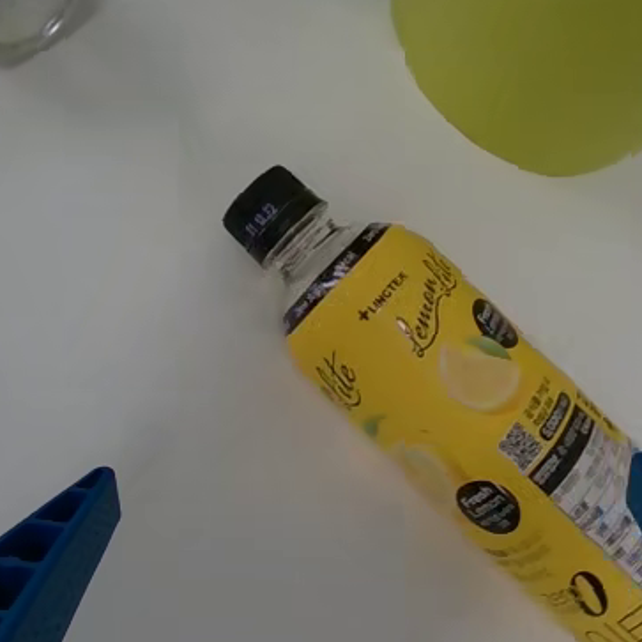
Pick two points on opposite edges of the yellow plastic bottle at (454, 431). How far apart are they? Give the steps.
True size: about 6.0 cm
Endpoints: (408, 478), (535, 350)
Size in pixels = sqrt((535 - 408)^2 + (478 - 350)^2) = 180 px
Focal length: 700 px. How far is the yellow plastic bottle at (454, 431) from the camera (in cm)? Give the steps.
Depth = focal length * true size / size in pixels = 700 * 6.0 / 180 = 23.3 cm
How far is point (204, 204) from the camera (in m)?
0.27
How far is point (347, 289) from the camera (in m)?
0.22
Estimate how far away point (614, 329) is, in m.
0.33
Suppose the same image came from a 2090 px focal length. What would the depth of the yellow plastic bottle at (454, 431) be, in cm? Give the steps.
Depth = focal length * true size / size in pixels = 2090 * 6.0 / 180 = 69.7 cm
